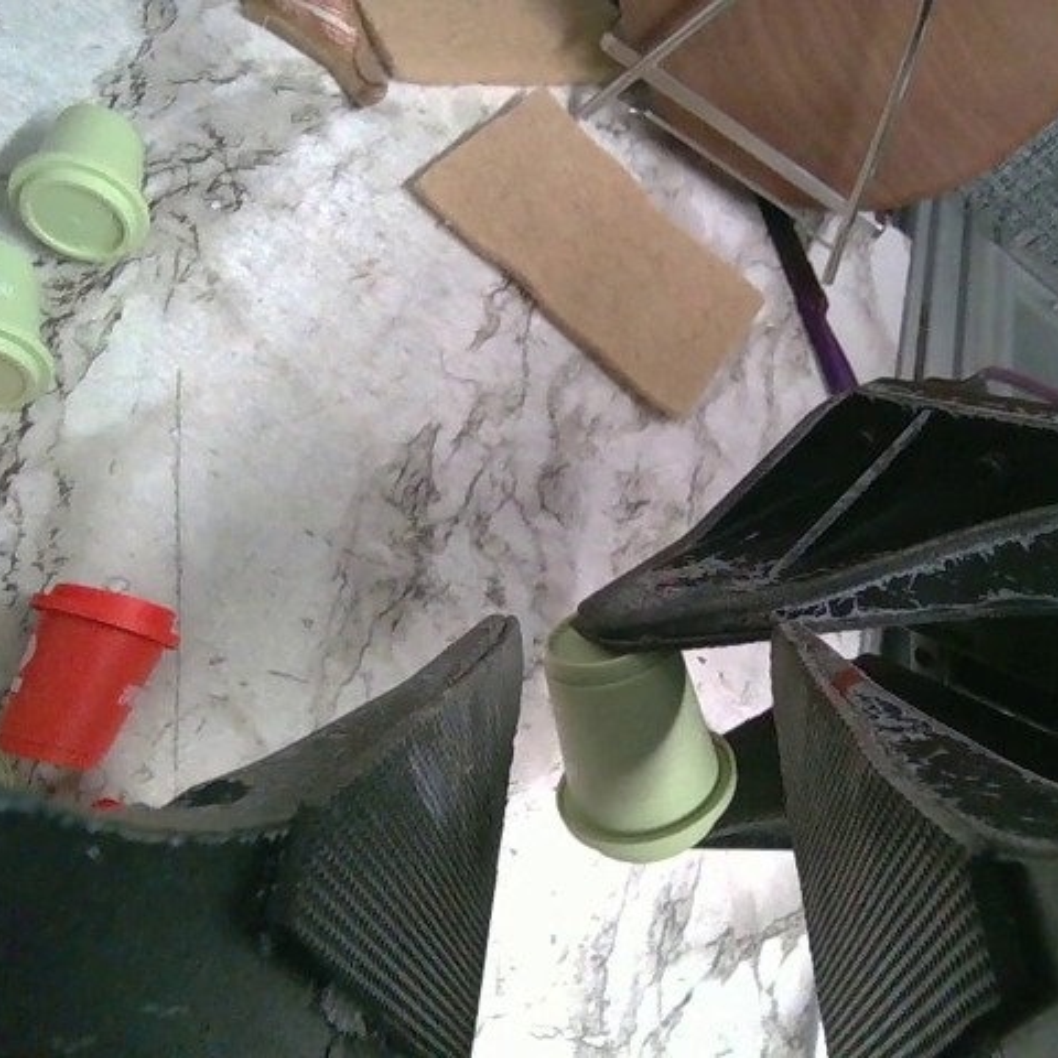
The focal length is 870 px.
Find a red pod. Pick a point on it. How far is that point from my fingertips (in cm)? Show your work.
Where the fingertips would meet: at (617, 636), depth ≈ 15.0 cm
Red pod: at (98, 644), depth ≈ 21.7 cm
Forward = object depth − fingertip depth = 21.7 − 15.0 = 6.7 cm
Right of the fingertips ≈ -13.5 cm
Down from the fingertips ≈ 1.1 cm
Straight-line distance = √(forward² + right² + down²) = √(6.7² + (-13.5)² + 1.1²) = 15.1 cm
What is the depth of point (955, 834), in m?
0.060
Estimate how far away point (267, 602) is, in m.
0.272
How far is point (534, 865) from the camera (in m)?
0.285
